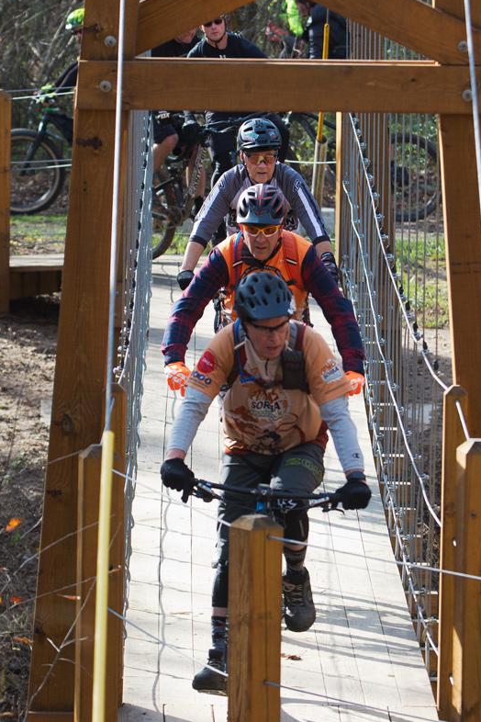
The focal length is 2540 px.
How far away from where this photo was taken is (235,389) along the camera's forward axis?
731cm

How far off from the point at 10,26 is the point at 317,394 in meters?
23.4

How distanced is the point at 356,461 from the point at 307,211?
3.19m

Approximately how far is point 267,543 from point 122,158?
2299mm

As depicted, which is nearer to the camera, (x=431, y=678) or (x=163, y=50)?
(x=431, y=678)

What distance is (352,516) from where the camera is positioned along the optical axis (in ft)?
35.0

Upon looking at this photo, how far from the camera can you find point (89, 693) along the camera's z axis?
21.6ft

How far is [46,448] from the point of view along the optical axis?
14.2 metres

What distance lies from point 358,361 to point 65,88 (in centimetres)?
1346

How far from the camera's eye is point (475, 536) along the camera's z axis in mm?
6428

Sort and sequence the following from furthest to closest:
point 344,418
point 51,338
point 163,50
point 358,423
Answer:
point 51,338 → point 163,50 → point 358,423 → point 344,418

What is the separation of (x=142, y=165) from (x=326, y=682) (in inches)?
220

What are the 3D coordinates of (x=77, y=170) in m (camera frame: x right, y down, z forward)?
(-0.47, -0.55, 7.37)

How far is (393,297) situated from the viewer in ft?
38.9

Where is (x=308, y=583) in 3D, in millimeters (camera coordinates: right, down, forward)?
(213, 692, 7883)

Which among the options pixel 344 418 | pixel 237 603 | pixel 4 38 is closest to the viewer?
pixel 237 603

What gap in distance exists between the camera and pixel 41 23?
1173 inches

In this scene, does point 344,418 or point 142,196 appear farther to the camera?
point 142,196

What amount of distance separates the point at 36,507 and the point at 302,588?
17.2 ft

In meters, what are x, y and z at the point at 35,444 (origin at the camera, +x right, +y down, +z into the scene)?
(-1.15, 0.46, 14.17)

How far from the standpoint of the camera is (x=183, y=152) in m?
16.5

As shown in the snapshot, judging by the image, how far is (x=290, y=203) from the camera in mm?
10319

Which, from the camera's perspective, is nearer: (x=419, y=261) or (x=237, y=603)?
(x=237, y=603)
